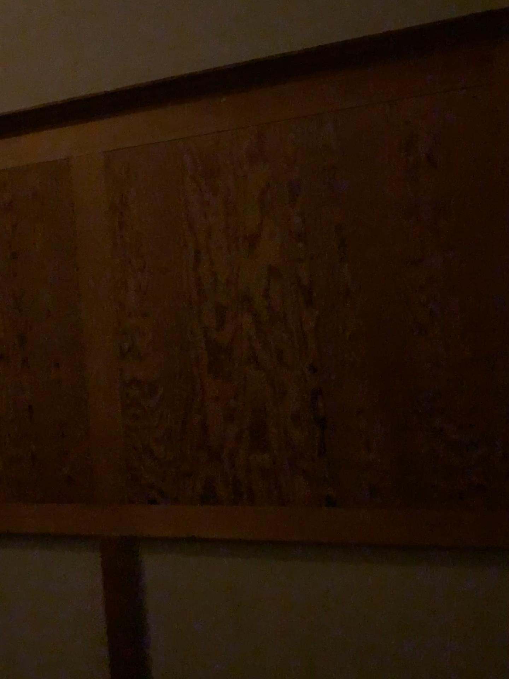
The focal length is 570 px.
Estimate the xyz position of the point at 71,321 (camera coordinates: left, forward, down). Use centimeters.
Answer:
(58, 182, -4)

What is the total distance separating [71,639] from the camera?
1878 mm

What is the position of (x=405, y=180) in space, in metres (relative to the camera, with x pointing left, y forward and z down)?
(-0.41, 1.53, -0.41)

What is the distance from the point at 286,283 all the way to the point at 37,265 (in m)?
0.84

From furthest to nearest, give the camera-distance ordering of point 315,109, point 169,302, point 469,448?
point 169,302 > point 315,109 > point 469,448

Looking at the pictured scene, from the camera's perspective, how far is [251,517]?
1.67 m

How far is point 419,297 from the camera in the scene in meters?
1.52

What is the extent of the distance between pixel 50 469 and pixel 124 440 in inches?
11.6

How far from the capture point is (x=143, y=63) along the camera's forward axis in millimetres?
1765

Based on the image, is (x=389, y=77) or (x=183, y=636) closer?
(x=389, y=77)

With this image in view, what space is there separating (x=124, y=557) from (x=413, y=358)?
1099 mm

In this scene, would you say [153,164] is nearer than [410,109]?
No

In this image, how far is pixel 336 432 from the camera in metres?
1.59

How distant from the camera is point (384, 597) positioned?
1.60 meters

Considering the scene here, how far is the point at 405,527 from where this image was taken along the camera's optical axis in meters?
1.54

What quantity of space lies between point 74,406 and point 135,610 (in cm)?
67

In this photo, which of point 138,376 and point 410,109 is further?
point 138,376

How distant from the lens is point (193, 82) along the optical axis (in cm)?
170

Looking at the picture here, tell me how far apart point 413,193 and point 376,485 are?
80 centimetres

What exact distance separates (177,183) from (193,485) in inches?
36.1

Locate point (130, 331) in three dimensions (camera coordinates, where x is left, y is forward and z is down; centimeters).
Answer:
(39, 177, 0)

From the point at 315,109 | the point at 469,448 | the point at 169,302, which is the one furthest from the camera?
the point at 169,302

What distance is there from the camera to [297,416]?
5.33 feet
